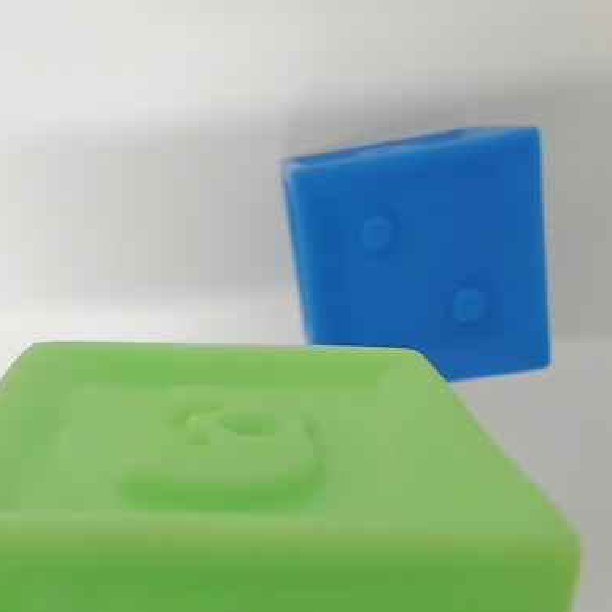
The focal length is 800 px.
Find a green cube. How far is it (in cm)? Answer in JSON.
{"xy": [177, 552], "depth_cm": 7.2}
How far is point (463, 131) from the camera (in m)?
0.218
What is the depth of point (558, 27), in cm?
21.7
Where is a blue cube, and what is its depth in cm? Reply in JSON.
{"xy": [417, 234], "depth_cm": 18.3}
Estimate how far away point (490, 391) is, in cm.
24.5
